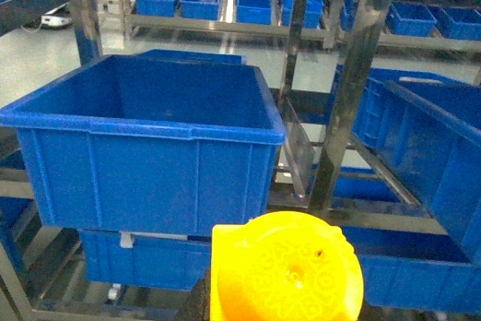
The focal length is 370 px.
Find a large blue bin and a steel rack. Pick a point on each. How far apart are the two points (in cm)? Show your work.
Large blue bin: at (145, 142), depth ≈ 47.2 cm
Steel rack: at (346, 83), depth ≈ 54.3 cm
Offset across the image ≈ 29.5 cm
Depth offset = 54.3 - 47.2 = 7.1 cm
Distance = √(offset across the image² + depth offset²) = √(29.5² + 7.1²) = 30.3 cm
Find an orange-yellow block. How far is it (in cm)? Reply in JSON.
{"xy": [287, 299], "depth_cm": 6.8}
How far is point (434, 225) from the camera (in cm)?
69.9
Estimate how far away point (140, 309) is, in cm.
97.6
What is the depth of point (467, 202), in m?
0.56
